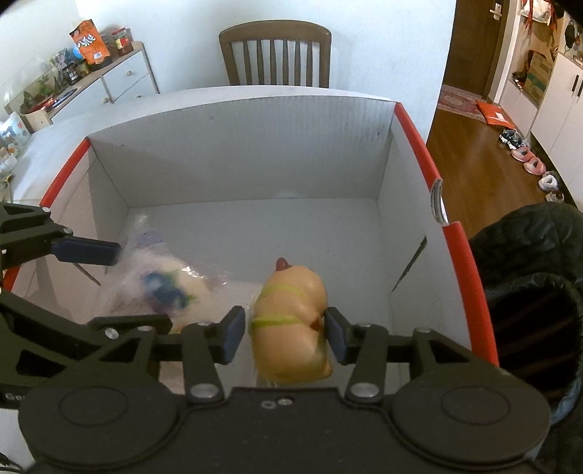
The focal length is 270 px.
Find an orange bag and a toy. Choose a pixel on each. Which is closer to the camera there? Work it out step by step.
Orange bag: pixel (98, 51), depth ≈ 70.0 cm
Toy: pixel (288, 341), depth ≈ 11.8 cm
Comparison: 11.8 < 70.0
Closer to the camera: toy
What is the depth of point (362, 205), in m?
0.250
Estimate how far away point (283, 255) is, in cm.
22.8
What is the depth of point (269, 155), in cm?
22.1
